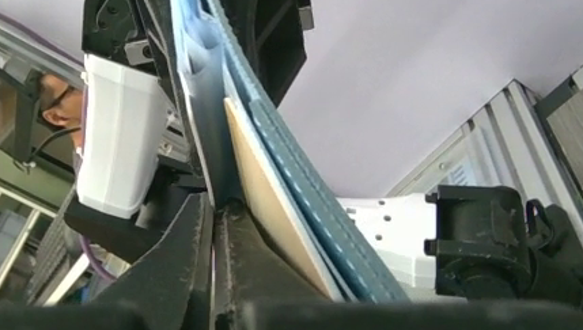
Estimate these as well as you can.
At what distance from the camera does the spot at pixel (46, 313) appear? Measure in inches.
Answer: ~1.3 in.
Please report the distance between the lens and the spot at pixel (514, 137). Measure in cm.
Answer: ~69.7 cm.
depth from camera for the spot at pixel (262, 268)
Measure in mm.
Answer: ~95 mm.
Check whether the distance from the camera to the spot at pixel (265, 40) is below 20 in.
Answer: Yes.
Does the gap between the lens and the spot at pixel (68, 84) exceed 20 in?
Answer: Yes.
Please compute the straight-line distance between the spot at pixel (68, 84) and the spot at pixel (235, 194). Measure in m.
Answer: ~0.679 m.
